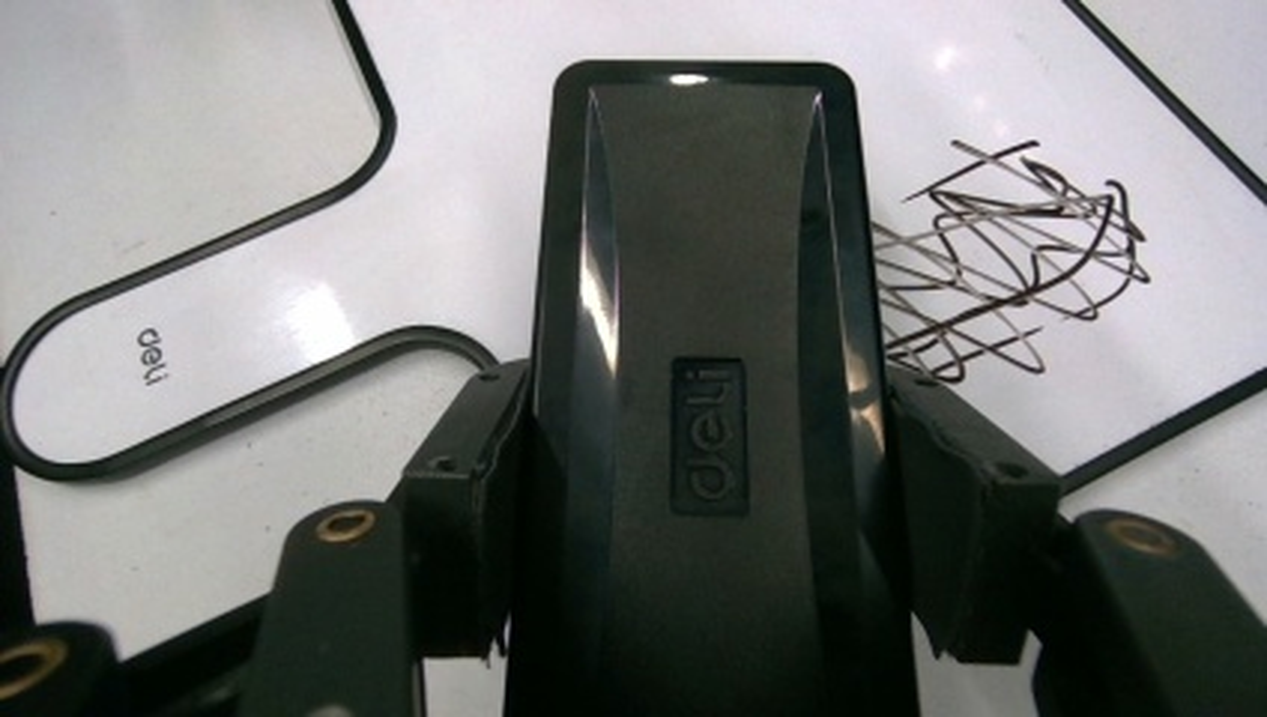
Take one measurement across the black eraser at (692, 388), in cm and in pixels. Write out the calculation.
True size ≈ 4.1 cm
Edge pixels: (533, 388), (880, 388)
Size in pixels = 880 - 533 = 347 px
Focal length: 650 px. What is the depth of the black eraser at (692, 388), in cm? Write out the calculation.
Depth = focal length * true size / size in pixels = 650 * 4.1 / 347 = 7.7 cm
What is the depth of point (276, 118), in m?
0.16
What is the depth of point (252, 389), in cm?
13.1
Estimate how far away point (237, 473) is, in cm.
12.7
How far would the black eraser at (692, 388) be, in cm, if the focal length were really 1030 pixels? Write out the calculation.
Depth = focal length * true size / size in pixels = 1030 * 4.1 / 347 = 12.2 cm
